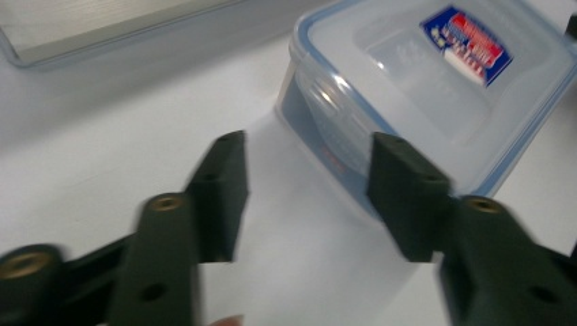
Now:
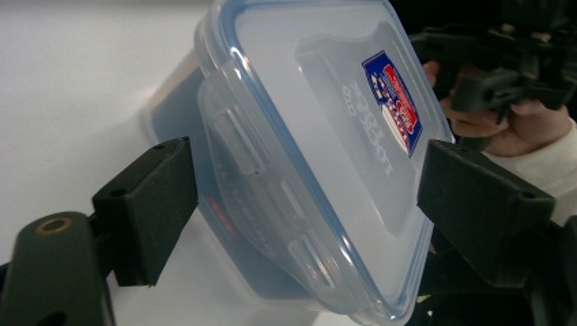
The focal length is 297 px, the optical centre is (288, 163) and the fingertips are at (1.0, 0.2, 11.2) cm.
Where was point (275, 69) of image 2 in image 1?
[340, 49]
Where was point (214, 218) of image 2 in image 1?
[328, 162]
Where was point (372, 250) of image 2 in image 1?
[444, 157]
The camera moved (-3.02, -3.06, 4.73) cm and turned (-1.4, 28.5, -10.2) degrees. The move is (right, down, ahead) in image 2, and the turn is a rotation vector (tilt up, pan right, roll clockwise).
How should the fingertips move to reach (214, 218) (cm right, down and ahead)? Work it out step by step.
Match in image 1: (328, 162)
Lens distortion: small
Corrected for the turn = (328, 162) rotated by (1.4, -28.5, 10.2) degrees = (176, 148)
Parallax in y = 148 - 218 = -70 px
Pixels from centre = 148 - 163 = -15 px
Depth = (focal length * move down - pixels from centre * move ahead) / parallax = (297 * (-3.06) - (-15) * 4.73) / (-70) = (-908.82 - (-70.95)) / (-70) = -837.87 / (-70) = 12.0 cm
Right of the camera = (x - centre x) * depth / focal length = (214 - 288) * 12.0 / 297 = -3.0 cm
Down from the camera = (y - centre y) * depth / focal length = (218 - 163) * 12.0 / 297 = 2.2 cm
From the fingertips = (right, down, depth) - fingertips = (-3.0, 2.2, 12.0) - (1.0, 0.2, 11.2) = (-4.0, 2.0, 0.8) cm
Between the fingers? no
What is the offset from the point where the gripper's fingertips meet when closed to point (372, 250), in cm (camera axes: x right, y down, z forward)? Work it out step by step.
Match in image 1: (444, 157)
Lens distortion: small
Corrected for the turn = (444, 157) rotated by (1.4, -28.5, 10.2) degrees = (284, 163)
Parallax in x = 284 - 372 = -88 px
Pixels from centre = 284 - 288 = -4 px
Depth = (focal length * move right - pixels from centre * move ahead) / parallax = (297 * (-3.02) - (-4) * 4.73) / (-88) = (-896.94 - (-18.92)) / (-88) = -878.02 / (-88) = 10.0 cm
Right of the camera = (x - centre x) * depth / focal length = (372 - 288) * 10.0 / 297 = 2.8 cm
Down from the camera = (y - centre y) * depth / focal length = (250 - 163) * 10.0 / 297 = 2.9 cm
From the fingertips = (right, down, depth) - fingertips = (2.8, 2.9, 10.0) - (1.0, 0.2, 11.2) = (1.8, 2.7, -1.2) cm
Between the fingers? no
